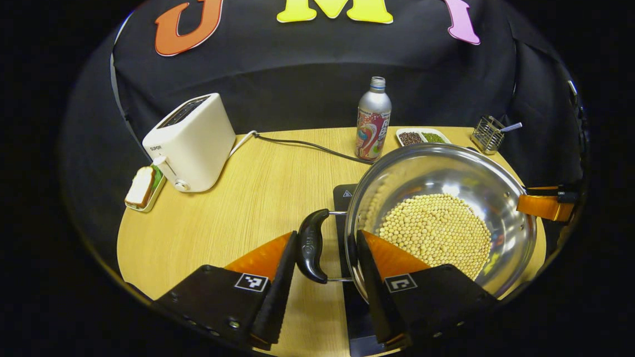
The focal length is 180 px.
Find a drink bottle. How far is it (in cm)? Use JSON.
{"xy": [373, 120], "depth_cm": 29.4}
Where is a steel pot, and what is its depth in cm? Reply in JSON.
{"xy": [450, 173], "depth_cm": 21.7}
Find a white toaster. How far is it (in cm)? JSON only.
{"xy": [189, 140], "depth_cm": 22.8}
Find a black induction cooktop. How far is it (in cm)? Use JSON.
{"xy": [343, 195], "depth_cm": 28.0}
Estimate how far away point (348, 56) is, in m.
0.43
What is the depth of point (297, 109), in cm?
51.5
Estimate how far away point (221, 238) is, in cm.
21.9
